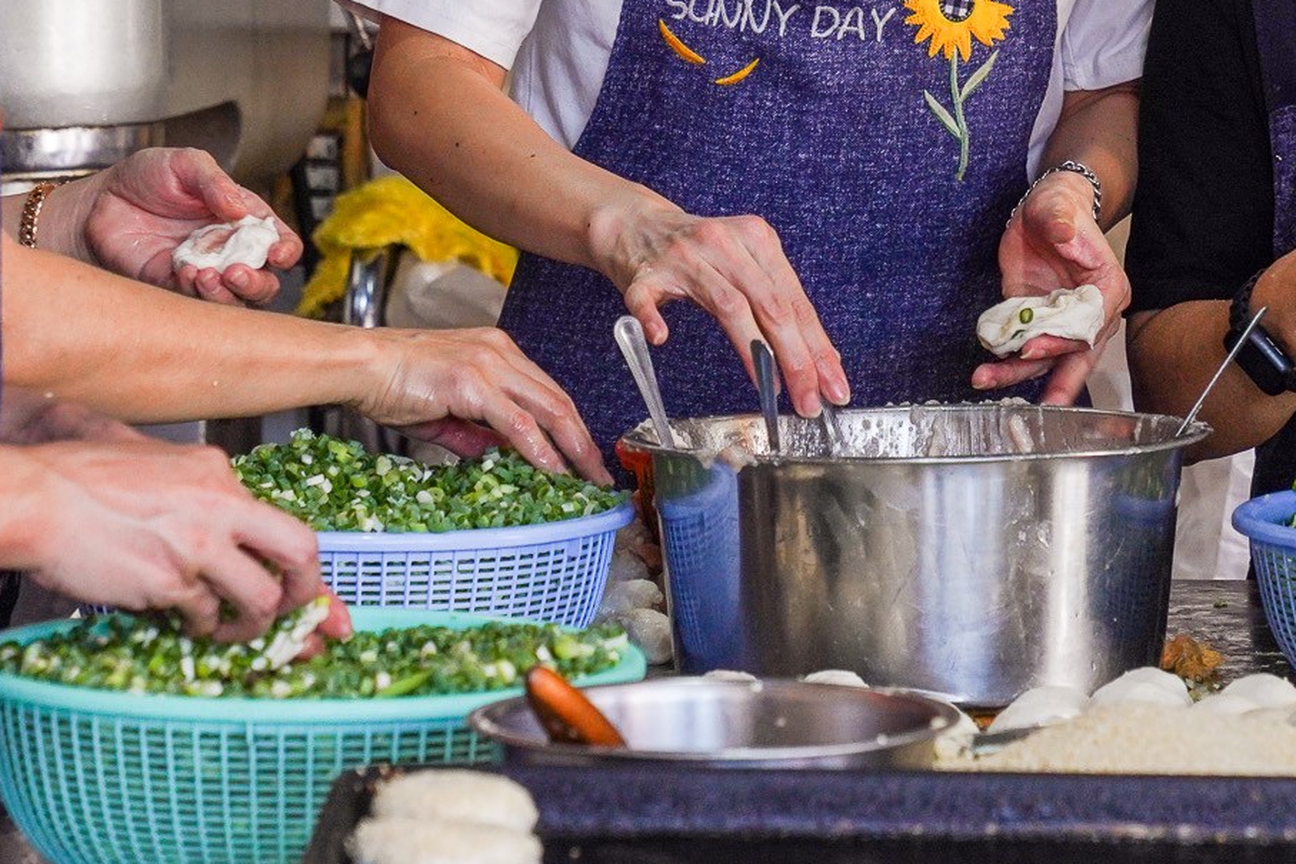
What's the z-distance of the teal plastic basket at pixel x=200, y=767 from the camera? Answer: ~1.676 meters.
